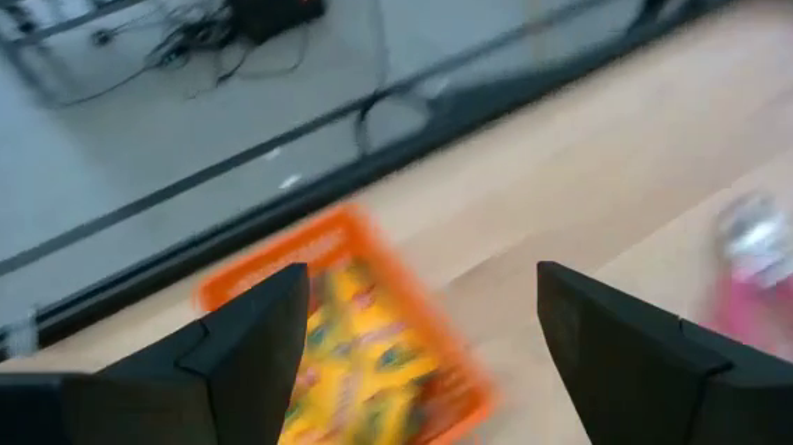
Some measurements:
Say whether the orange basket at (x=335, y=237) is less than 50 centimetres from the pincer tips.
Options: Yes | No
Yes

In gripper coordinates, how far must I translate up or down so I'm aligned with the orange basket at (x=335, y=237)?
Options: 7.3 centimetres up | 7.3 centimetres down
7.3 centimetres down

